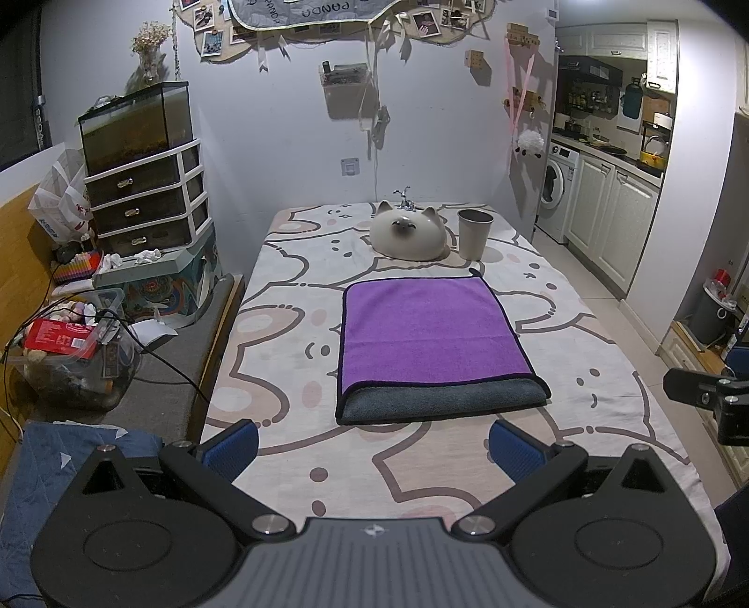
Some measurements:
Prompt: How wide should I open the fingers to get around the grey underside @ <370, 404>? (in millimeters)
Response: 42 mm.

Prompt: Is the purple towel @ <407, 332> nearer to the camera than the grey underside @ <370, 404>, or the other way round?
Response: The grey underside.

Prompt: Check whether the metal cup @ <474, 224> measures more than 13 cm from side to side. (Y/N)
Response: N.

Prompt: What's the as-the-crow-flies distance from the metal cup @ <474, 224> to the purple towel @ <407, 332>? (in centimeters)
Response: 31.8 cm.

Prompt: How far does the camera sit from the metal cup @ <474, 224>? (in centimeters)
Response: 70.6 cm.

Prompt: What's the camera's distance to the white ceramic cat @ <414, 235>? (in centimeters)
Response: 72.8 cm.

